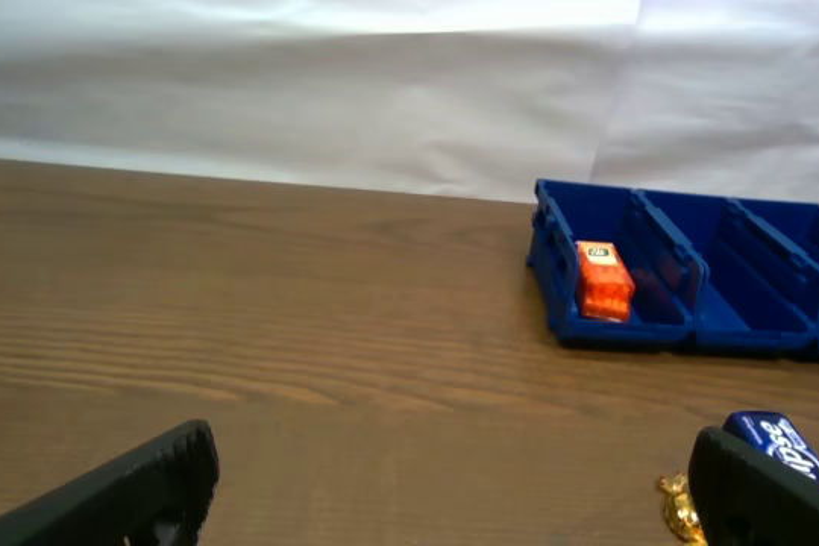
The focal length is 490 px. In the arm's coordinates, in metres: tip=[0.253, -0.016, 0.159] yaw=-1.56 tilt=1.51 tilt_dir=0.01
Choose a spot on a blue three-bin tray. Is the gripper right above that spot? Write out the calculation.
Blue three-bin tray: at (765, 278)
Going straight down, the gripper lands: below the picture
Gap right in the picture ~ 0.272 m
Gap up in the picture ~ 0.317 m
Picture right, in the arm's axes = (cos(yaw), sin(yaw)) = (cos(-1.56), sin(-1.56)) = (0.011, -1.000)
Picture up, in the arm's axes = (-sin(yaw), cos(yaw)) = (1.000, 0.011)
Move = gap right * picture right + gap up * picture up = 0.272 * (0.011, -1.000) + 0.317 * (1.000, 0.011) = (0.320, -0.269) m
Goal = tip + move = (0.253, -0.016) + (0.320, -0.269) = (0.573, -0.285) m
Distance to move = sqrt(0.320**2 + (-0.269)**2) = 0.418 m
Lined up (within 0.02 m)? 0.418 >= 0.02, so no
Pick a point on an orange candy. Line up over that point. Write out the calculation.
Orange candy: at (607, 287)
Going straight down, the gripper lands: below the picture
Gap right in the picture ~ 0.130 m
Gap up in the picture ~ 0.285 m
Picture right, in the arm's axes = (cos(yaw), sin(yaw)) = (cos(-1.56), sin(-1.56)) = (0.011, -1.000)
Picture up, in the arm's axes = (-sin(yaw), cos(yaw)) = (1.000, 0.011)
Move = gap right * picture right + gap up * picture up = 0.130 * (0.011, -1.000) + 0.285 * (1.000, 0.011) = (0.286, -0.127) m
Goal = tip + move = (0.253, -0.016) + (0.286, -0.127) = (0.539, -0.143) m
Distance to move = sqrt(0.286**2 + (-0.127)**2) = 0.313 m
Already lined up (within 0.02 m)? 0.313 >= 0.02, so no
